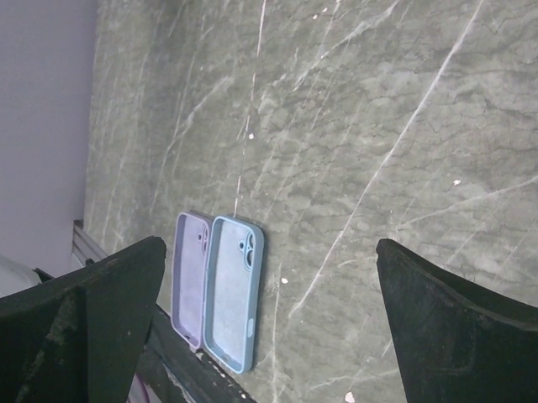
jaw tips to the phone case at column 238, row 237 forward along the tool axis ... 0.13 meters.
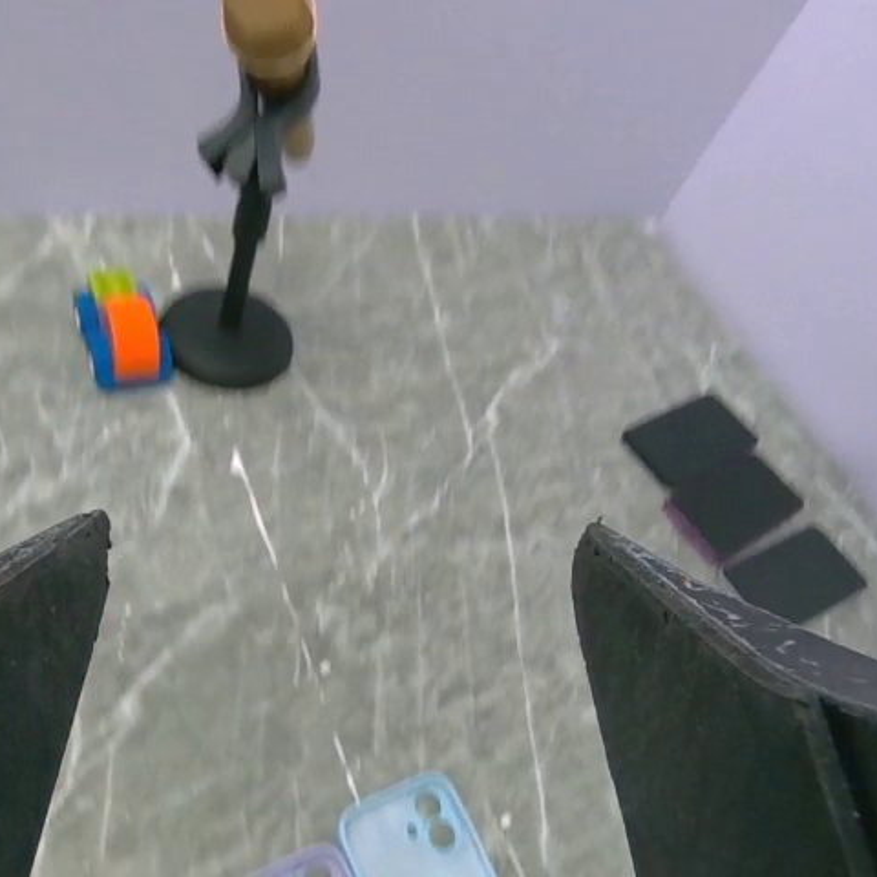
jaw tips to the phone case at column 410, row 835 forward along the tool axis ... 0.03 meters.
